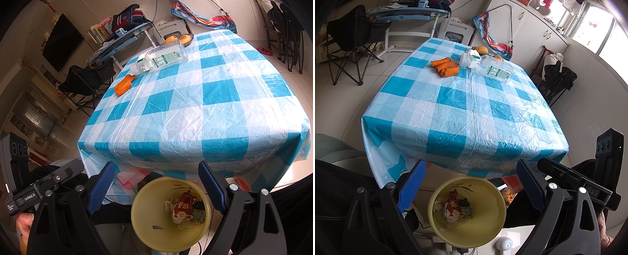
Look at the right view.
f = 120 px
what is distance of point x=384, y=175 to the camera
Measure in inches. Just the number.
6.6
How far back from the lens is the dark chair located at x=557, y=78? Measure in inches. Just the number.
36.4
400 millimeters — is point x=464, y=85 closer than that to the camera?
yes
